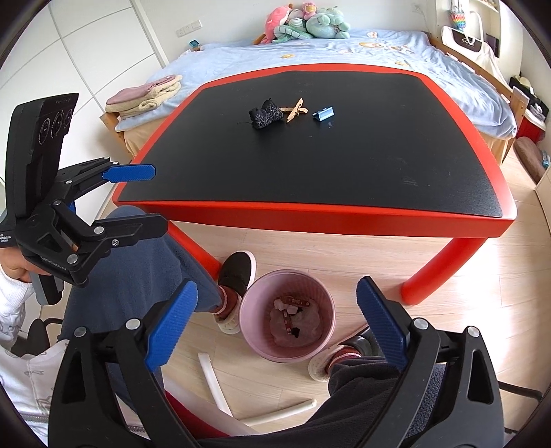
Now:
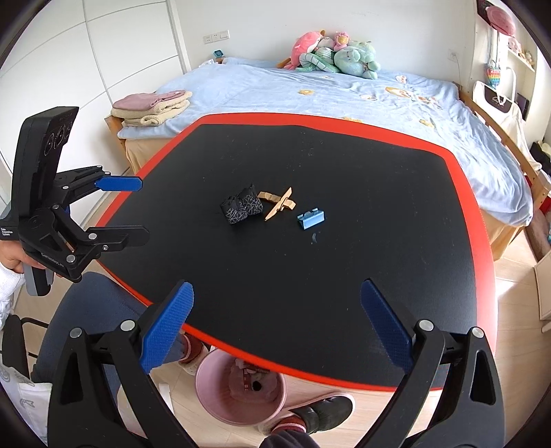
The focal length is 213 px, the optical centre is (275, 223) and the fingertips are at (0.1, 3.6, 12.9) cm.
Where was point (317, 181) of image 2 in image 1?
[320, 96]
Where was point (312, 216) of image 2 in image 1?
[324, 110]
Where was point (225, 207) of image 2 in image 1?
[253, 112]
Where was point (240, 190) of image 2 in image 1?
[262, 103]
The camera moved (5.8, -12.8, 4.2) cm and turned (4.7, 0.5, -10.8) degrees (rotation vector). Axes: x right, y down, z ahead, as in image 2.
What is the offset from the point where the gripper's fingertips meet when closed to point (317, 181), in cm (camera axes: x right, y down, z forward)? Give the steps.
Match in image 1: (320, 96)
Lens distortion: too large to triangulate
Depth by eye ~ 33.1 cm
Right of the camera ~ 6.8 cm
Down from the camera ~ -6.6 cm
From the fingertips = (right, down, depth) - fingertips = (6.8, -6.6, 33.1) - (0.1, 3.6, 12.9) = (6.7, -10.2, 20.2) cm
Between the fingers? no
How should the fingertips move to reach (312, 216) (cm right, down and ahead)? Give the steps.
Match in image 1: (324, 110)
Lens distortion: too large to triangulate
Depth by eye ~ 27.1 cm
Right of the camera = (x - centre x) * depth / focal length = (312 - 275) * 27.1 / 213 = 4.7 cm
Down from the camera = (y - centre y) * depth / focal length = (216 - 223) * 27.1 / 213 = -0.9 cm
From the fingertips = (right, down, depth) - fingertips = (4.7, -0.9, 27.1) - (0.1, 3.6, 12.9) = (4.6, -4.5, 14.2) cm
Between the fingers? no
